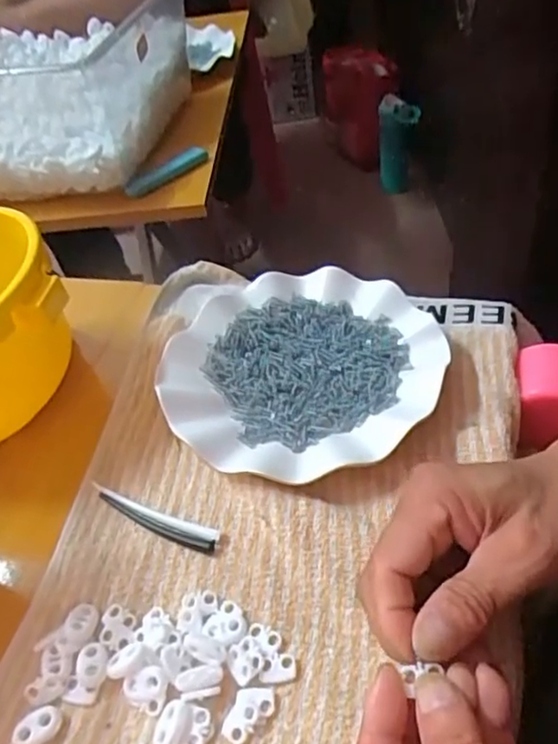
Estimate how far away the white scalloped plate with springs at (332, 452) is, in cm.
42.8
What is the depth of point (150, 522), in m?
0.367
